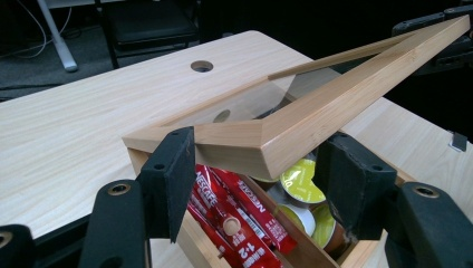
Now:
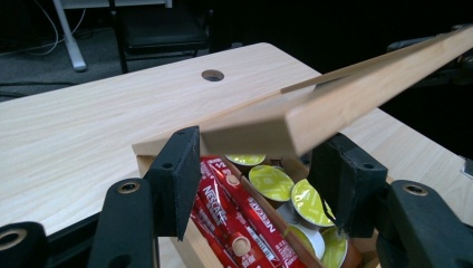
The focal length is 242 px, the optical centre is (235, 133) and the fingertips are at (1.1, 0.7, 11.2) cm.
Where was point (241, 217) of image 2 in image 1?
[231, 200]
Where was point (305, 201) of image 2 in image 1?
[293, 181]
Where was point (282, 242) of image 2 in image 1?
[272, 221]
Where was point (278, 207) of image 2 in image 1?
[268, 189]
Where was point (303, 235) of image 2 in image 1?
[293, 213]
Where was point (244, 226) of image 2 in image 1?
[235, 207]
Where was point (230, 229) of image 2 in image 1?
[221, 211]
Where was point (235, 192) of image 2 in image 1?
[225, 176]
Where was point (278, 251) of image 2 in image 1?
[268, 229]
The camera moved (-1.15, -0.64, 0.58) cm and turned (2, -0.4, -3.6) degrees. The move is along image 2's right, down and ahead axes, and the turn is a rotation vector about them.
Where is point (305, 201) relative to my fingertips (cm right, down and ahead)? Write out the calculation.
In image 1: (293, 181)
Lens distortion: small
With the camera's turn undone = (293, 181) rotated by (-2, 0.4, 3.6) degrees = (292, 194)
Parallax in x = 292 − 305 = -13 px
Pixels from centre = 292 − 235 = 57 px
Depth = (focal length × move right − pixels from centre × move ahead) / parallax = (242 × (-1.15) − 57 × 0.58) / (-13) = (-278.3 − 33.06) / (-13) = -311.36 / (-13) = 24.0 cm
Right of the camera = (x − centre x) × depth / focal length = (305 − 235) × 24.0 / 242 = 6.9 cm
Down from the camera = (y − centre y) × depth / focal length = (201 − 133) × 24.0 / 242 = 6.7 cm
From the fingertips = (right, down, depth) − fingertips = (6.9, 6.7, 24.0) − (1.1, 0.7, 11.2) = (5.8, 6.0, 12.8) cm
Between the fingers? no
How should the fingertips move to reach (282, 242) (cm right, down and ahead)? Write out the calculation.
In image 1: (272, 221)
Lens distortion: small
With the camera's turn undone = (272, 221) rotated by (-2, 0.4, 3.6) degrees = (268, 233)
Parallax in x = 268 − 282 = -14 px
Pixels from centre = 268 − 235 = 33 px
Depth = (focal length × move right − pixels from centre × move ahead) / parallax = (242 × (-1.15) − 33 × 0.58) / (-14) = (-278.3 − 19.14) / (-14) = -297.44 / (-14) = 21.2 cm
Right of the camera = (x − centre x) × depth / focal length = (282 − 235) × 21.2 / 242 = 4.1 cm
Down from the camera = (y − centre y) × depth / focal length = (242 − 133) × 21.2 / 242 = 9.5 cm
From the fingertips = (right, down, depth) − fingertips = (4.1, 9.5, 21.2) − (1.1, 0.7, 11.2) = (3.0, 8.8, 10.0) cm
Between the fingers? no
